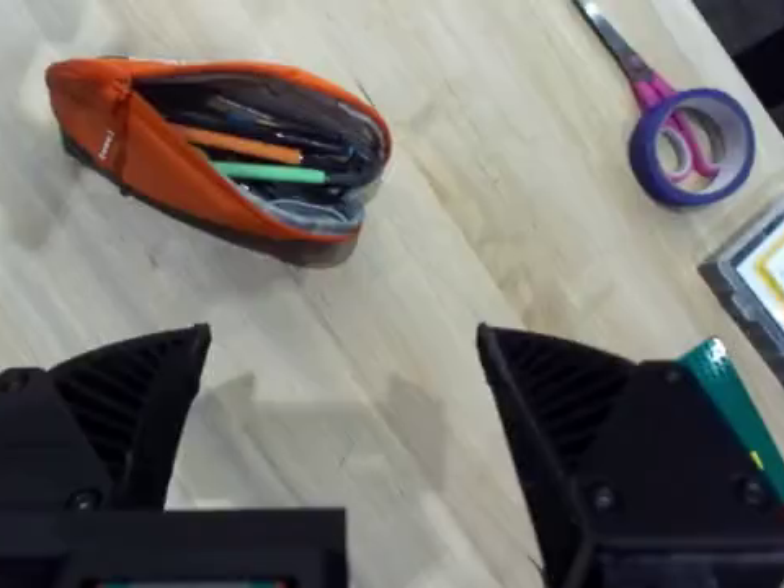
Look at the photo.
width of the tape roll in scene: 0.103 m.
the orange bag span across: 0.102 m.
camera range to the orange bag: 0.352 m.
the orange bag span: 0.223 m.
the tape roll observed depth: 0.506 m.
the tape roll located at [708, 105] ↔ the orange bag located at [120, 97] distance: 0.470 m.
